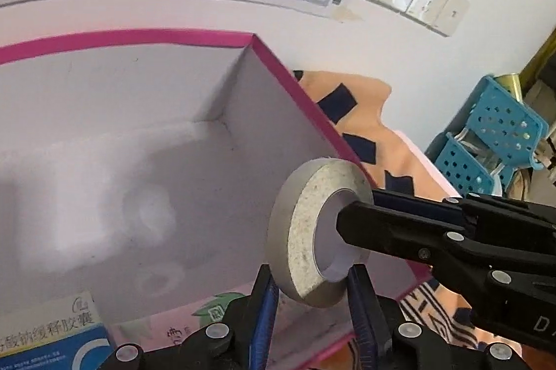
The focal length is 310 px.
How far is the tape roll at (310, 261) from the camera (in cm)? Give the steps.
True size ≈ 5.5 cm
Opposite edges: (313, 306), (324, 158)
Size in pixels = √((324 − 313)² + (306 − 158)²) = 148 px
Depth = focal length × true size / size in pixels = 310 × 5.5 / 148 = 11.5 cm
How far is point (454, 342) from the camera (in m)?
0.258
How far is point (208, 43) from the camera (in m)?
0.219
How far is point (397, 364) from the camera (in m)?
0.068
